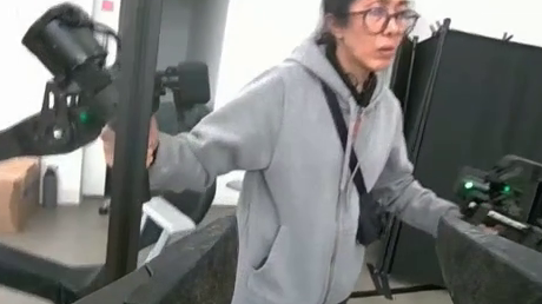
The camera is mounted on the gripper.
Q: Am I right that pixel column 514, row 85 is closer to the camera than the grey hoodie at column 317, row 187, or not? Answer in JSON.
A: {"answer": false}
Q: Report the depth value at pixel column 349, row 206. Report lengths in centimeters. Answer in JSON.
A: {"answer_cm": 84.0}
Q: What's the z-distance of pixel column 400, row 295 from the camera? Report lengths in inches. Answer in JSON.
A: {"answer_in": 96.0}
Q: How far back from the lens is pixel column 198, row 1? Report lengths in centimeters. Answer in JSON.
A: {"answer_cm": 355.8}
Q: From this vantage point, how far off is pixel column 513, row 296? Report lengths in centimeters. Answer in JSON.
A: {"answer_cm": 6.9}
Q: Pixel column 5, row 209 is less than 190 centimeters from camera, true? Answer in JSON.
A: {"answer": false}
